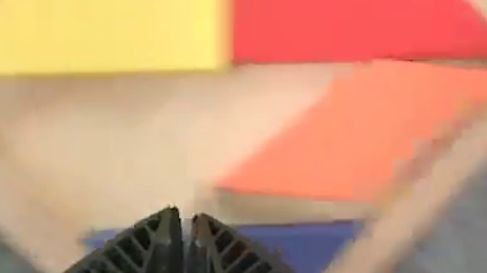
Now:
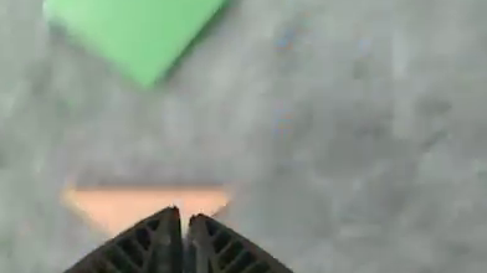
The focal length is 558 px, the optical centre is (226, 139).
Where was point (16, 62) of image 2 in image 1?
out of view
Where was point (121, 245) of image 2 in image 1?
on the gripper
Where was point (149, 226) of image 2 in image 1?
on the gripper
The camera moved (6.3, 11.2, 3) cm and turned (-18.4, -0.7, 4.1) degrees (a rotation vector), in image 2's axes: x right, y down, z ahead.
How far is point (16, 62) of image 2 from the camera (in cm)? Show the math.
In image 1: out of view, so can't triangulate
Depth ≈ 15.2 cm
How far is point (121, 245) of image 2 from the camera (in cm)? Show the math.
In image 1: it moves with the camera, so can't triangulate
Depth ≈ 11.2 cm
